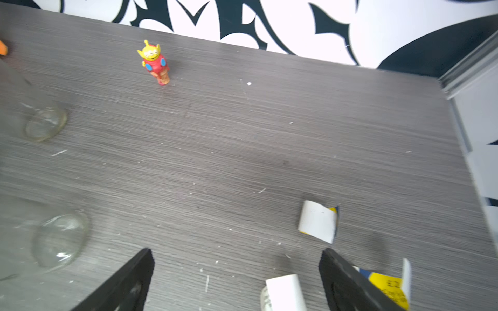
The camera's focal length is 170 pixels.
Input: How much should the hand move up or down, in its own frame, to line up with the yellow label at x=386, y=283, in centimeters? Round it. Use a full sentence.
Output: The up/down move of the end effector in its own frame that lines it up with the yellow label at x=386, y=283 is 13 cm down.
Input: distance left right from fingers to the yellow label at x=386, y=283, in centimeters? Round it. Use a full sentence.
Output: The TCP must translate sideways to align with the yellow label at x=386, y=283, by 18 cm to the right.
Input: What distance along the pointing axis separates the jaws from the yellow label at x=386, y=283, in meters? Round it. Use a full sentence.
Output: The approach-axis offset between the TCP and the yellow label at x=386, y=283 is 0.06 m.
